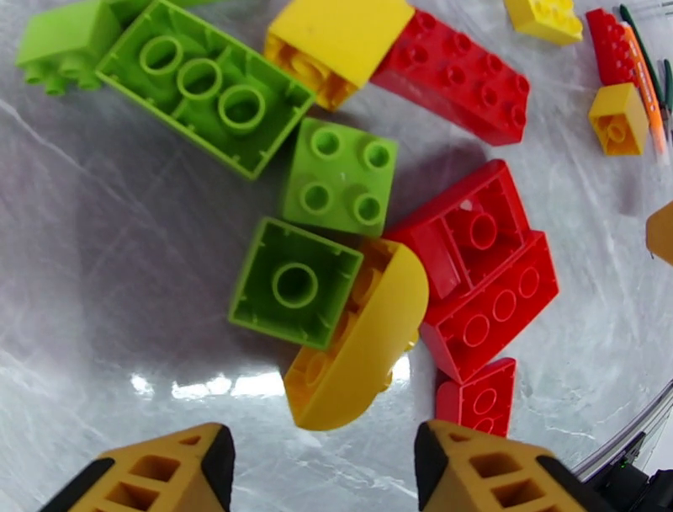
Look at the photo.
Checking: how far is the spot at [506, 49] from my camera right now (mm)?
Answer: 133 millimeters
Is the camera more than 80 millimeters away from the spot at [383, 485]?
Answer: yes
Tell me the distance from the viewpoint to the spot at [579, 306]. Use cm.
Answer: 17.1 centimeters
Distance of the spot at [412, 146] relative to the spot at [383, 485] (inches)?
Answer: 6.3 inches
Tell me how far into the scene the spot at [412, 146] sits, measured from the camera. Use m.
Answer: 0.128 meters
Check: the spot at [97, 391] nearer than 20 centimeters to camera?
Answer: yes
